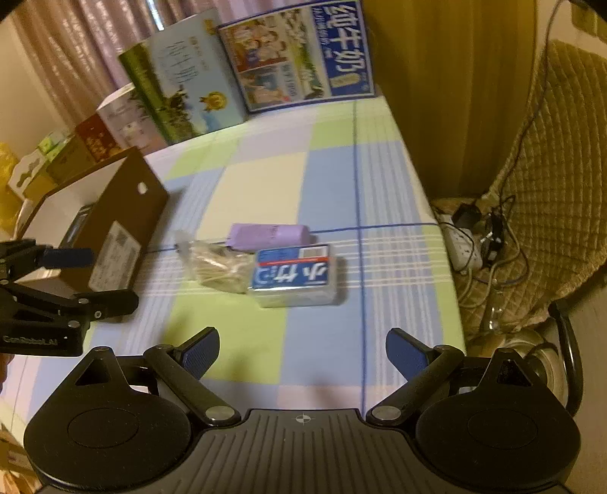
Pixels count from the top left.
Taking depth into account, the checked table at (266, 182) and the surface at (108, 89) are 157.0 centimeters apart.
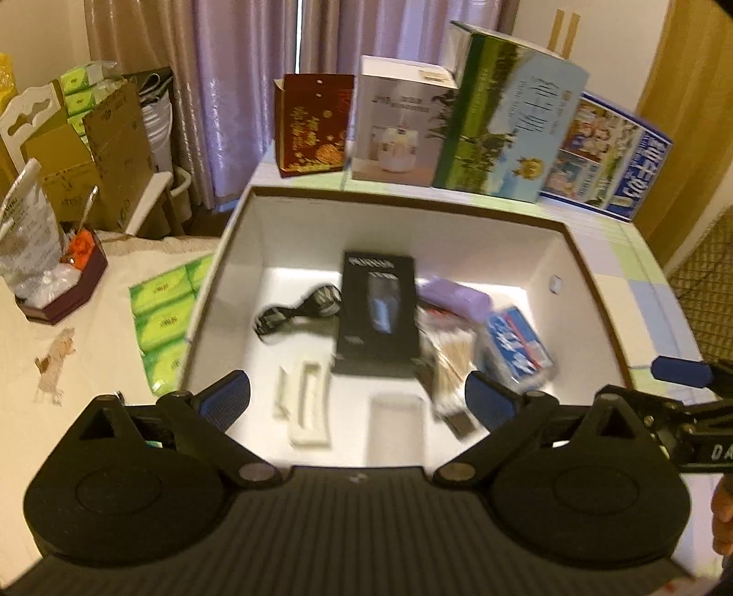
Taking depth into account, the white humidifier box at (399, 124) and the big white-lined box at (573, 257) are 30.0 centimeters apart.
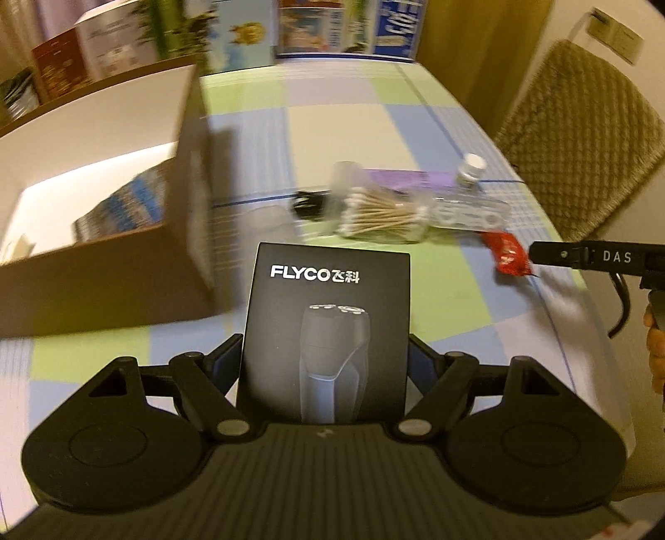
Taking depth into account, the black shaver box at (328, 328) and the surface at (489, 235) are 22.8 centimeters apart.
